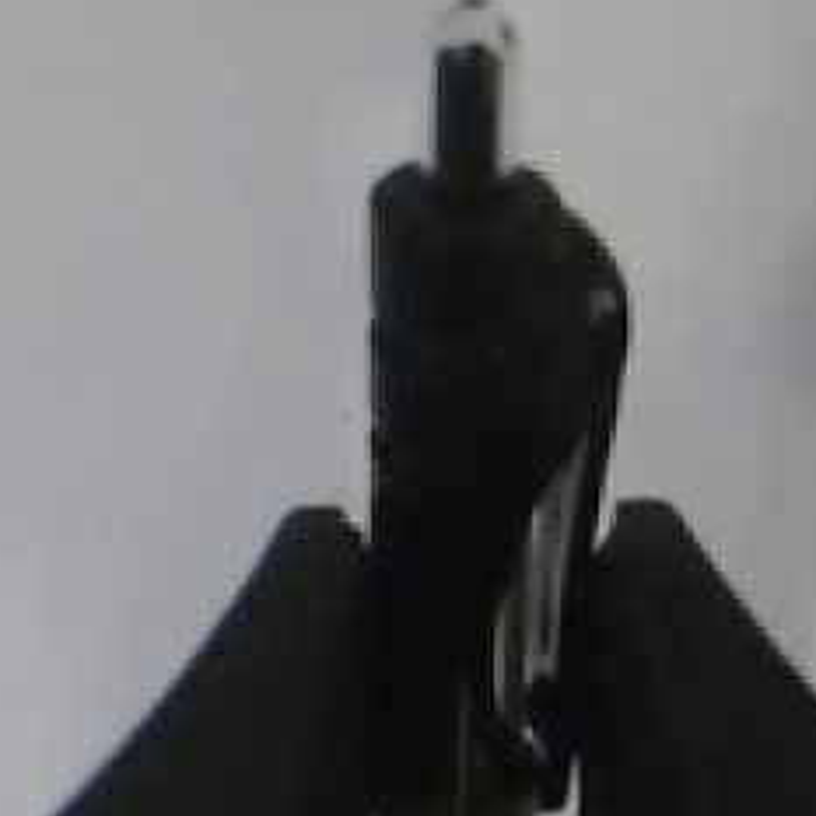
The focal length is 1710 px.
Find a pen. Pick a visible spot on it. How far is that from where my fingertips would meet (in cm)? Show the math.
Where the fingertips would meet: at (465, 556), depth ≈ 12.1 cm
Pen: at (502, 323), depth ≈ 9.9 cm
Ahead = object depth − fingertip depth = 9.9 − 12.1 = -2.2 cm
Right of the fingertips ≈ 0.2 cm
Down from the fingertips ≈ -1.8 cm
Total distance = √(ahead² + right² + down²) = √((-2.2)² + 0.2² + (-1.8)²) = 2.8 cm
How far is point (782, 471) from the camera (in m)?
0.236
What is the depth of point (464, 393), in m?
0.100
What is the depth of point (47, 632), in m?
0.229
